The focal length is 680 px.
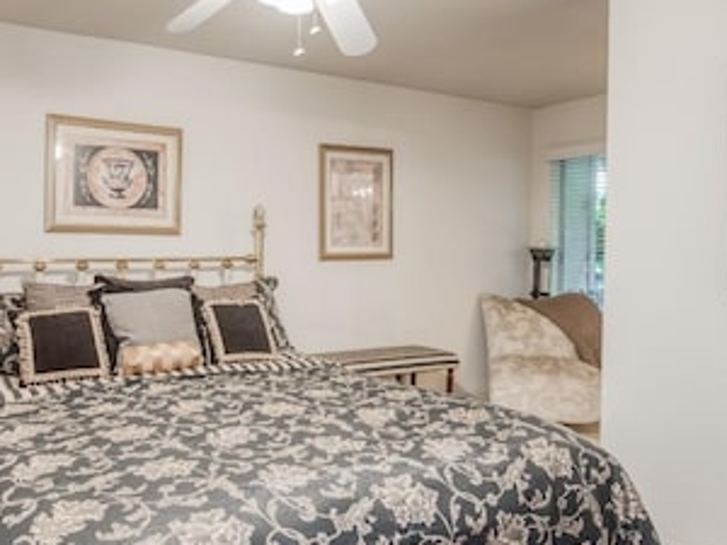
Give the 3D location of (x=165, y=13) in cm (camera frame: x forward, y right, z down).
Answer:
(327, -100, -131)

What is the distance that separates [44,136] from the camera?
3.42m

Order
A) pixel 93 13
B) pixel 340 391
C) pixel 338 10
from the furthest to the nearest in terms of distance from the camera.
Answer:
pixel 93 13 > pixel 340 391 > pixel 338 10

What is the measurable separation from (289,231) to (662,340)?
2.24 meters

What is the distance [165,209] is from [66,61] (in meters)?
1.00

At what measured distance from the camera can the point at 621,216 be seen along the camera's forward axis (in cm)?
327

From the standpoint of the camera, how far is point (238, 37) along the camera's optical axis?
3.72 metres

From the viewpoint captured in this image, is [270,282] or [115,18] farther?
[270,282]

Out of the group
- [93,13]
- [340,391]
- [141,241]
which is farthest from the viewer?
[141,241]

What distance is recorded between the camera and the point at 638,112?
3196mm

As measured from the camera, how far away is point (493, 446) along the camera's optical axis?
6.92 ft

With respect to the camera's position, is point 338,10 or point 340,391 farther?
point 340,391

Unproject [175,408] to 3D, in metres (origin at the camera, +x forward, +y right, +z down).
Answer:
(2.35, -0.68, 0.48)

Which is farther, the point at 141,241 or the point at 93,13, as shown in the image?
the point at 141,241

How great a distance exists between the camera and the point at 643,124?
3.18 m

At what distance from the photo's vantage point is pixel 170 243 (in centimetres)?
393

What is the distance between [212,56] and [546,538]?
10.6 feet

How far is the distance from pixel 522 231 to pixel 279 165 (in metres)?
2.36

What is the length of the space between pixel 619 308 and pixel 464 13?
62.7 inches

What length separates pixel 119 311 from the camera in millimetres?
3006

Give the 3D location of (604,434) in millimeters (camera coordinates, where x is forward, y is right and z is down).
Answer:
(3322, 1031, 722)

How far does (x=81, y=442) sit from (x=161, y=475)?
0.39 m

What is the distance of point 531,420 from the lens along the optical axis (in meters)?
2.41
